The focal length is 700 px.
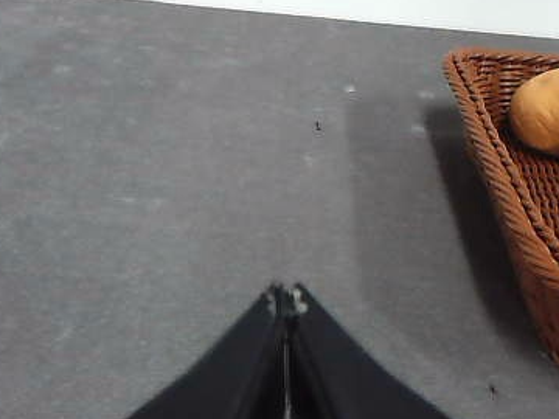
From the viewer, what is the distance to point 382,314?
0.341m

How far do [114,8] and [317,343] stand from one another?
670 mm

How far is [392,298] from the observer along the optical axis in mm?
352

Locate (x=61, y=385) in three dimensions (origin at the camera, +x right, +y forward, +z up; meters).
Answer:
(-0.086, 0.287, -0.070)

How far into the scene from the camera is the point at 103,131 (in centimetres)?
47.5

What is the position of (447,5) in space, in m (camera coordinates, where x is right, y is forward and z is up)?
(0.179, 0.737, 0.217)

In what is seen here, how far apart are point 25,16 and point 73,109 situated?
23.0cm

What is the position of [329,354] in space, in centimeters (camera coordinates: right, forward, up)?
(0.7, 10.2, -2.1)

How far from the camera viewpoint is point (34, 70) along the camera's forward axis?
554 mm

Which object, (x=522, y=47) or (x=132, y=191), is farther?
(x=522, y=47)

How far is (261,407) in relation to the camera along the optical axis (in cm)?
10.2

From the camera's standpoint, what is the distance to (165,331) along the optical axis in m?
0.318

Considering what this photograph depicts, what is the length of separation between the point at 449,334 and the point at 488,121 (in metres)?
0.130

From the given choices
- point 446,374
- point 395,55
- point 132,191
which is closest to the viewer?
point 446,374

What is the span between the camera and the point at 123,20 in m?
0.685

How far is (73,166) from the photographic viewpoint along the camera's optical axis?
0.431 metres

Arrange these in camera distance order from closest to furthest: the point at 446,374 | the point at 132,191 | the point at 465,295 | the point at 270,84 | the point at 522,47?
the point at 446,374, the point at 465,295, the point at 132,191, the point at 270,84, the point at 522,47

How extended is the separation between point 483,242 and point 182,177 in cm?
18.2

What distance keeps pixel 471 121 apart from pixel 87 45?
36.6cm

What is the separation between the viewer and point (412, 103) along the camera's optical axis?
56.4 centimetres

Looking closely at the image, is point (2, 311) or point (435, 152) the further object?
point (435, 152)

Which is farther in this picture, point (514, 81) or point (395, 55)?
point (395, 55)
